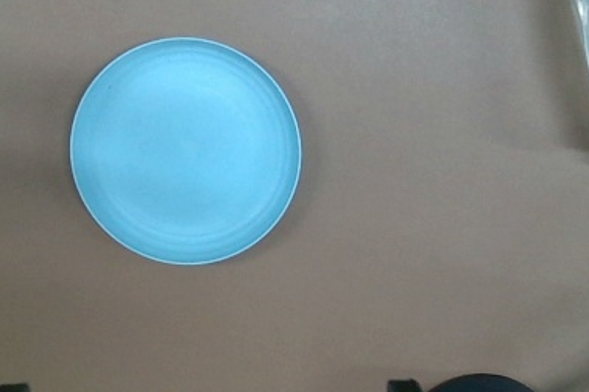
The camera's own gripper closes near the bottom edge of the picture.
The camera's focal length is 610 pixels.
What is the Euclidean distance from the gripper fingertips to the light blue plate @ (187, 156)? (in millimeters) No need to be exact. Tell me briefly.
About 386 millimeters from the light blue plate.
